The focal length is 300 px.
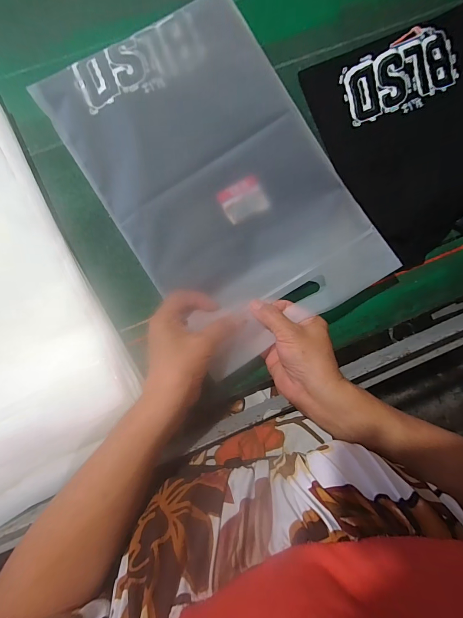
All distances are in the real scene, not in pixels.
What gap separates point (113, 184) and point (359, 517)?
0.38 m

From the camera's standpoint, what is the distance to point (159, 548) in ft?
0.71

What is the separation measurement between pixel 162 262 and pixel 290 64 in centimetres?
27.6

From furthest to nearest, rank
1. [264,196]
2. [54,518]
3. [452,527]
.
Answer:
[264,196], [54,518], [452,527]

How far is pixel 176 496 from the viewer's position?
0.839ft

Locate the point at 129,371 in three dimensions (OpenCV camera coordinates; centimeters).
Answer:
(-11.1, 6.8, 32.2)

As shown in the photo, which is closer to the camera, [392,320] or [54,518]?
[54,518]

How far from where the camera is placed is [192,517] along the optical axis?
23.3 centimetres

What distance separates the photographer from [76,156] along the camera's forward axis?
0.33m

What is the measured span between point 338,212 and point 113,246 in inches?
9.90

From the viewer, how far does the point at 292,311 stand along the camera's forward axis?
0.33 meters

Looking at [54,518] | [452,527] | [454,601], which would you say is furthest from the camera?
[54,518]

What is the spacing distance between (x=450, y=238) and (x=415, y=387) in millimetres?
1205

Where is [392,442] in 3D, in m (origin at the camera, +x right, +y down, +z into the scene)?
(0.143, 0.120, 0.272)

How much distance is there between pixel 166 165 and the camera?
331mm

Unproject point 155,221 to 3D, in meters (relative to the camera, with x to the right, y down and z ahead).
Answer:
(-0.082, -0.093, 0.329)

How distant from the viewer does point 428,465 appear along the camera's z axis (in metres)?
0.27

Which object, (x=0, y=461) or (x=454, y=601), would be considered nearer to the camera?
(x=454, y=601)

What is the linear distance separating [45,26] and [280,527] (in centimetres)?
55.1

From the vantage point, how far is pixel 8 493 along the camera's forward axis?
0.991 feet

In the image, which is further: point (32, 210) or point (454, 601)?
point (32, 210)

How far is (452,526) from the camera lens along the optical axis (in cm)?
20.4

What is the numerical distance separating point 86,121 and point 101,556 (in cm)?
41.3
